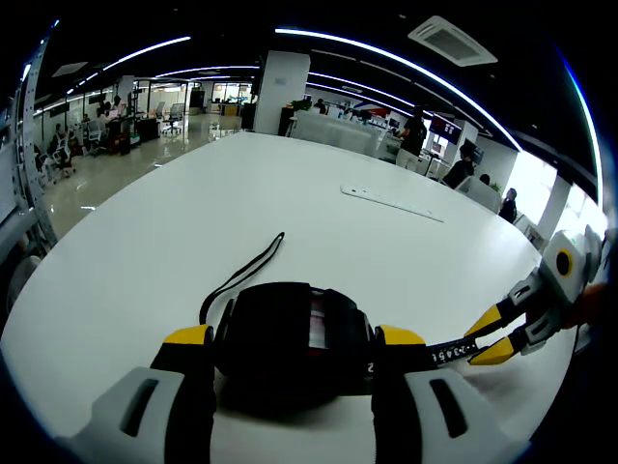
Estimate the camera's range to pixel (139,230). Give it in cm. 21.1
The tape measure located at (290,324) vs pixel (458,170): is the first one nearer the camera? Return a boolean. true
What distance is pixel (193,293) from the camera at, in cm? 16.6
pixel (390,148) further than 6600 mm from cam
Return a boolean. false
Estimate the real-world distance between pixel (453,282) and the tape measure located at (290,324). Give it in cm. 30.0
